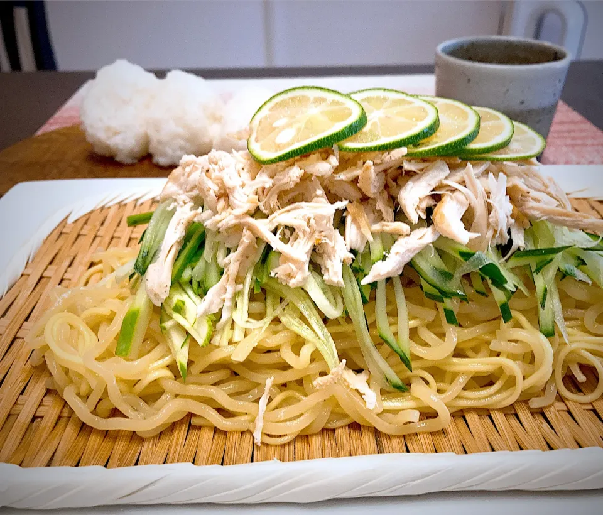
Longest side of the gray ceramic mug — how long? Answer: 2.8 inches
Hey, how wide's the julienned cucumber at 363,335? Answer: 0.2 inches
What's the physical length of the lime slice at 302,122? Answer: 1.9 inches
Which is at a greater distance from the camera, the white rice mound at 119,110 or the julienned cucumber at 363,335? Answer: the white rice mound
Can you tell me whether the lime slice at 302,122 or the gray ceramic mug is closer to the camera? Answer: the lime slice
